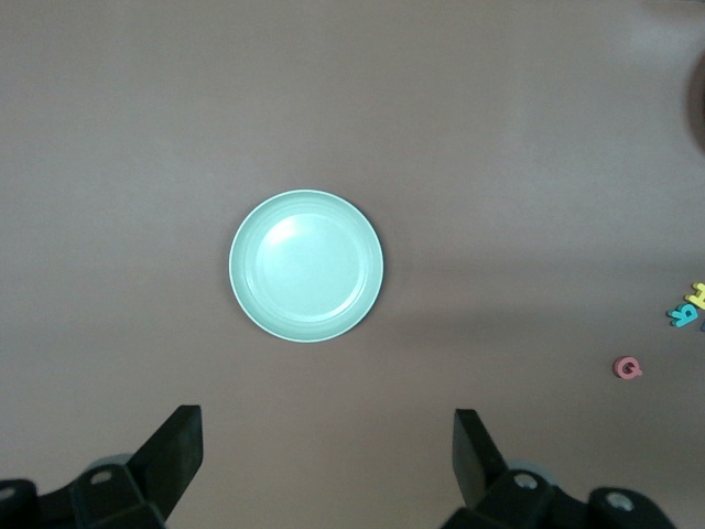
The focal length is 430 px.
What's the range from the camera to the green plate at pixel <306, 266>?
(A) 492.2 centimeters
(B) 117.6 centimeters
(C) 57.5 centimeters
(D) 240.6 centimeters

C

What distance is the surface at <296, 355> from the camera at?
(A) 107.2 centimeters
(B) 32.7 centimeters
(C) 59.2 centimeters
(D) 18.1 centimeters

C

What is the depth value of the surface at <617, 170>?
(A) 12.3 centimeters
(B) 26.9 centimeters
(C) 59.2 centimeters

C

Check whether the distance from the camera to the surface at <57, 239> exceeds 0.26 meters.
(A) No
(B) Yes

B

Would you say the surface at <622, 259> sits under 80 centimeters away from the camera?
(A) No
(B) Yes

B

